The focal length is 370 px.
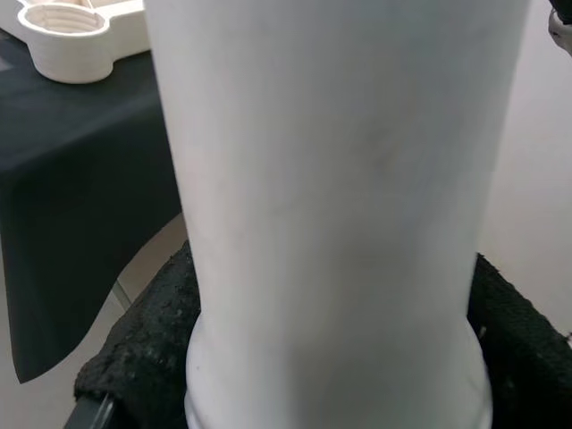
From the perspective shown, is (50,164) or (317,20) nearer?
(317,20)

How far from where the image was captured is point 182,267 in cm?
7.0

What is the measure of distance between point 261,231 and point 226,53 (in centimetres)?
2.8

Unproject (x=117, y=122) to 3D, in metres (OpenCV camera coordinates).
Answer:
(-0.111, -0.065, 0.239)

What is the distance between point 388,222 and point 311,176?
15mm

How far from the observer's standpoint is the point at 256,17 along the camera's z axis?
0.052 meters

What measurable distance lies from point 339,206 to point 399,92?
0.76 inches

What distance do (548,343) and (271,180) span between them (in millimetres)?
51

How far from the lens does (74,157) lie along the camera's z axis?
217mm

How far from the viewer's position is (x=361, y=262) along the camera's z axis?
6.0cm

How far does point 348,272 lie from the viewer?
0.199 ft

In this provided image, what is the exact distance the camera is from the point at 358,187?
0.186 feet

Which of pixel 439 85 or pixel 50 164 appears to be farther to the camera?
pixel 50 164

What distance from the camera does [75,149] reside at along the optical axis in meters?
0.217

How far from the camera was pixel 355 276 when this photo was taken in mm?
61

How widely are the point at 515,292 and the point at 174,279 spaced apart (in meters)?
0.062

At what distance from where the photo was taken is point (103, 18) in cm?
26.5

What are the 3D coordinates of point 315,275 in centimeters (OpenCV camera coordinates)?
(0.5, 0.9, 6.1)

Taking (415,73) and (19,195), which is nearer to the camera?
(415,73)

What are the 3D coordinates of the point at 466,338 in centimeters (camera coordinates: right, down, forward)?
(3.2, 2.1, 6.3)
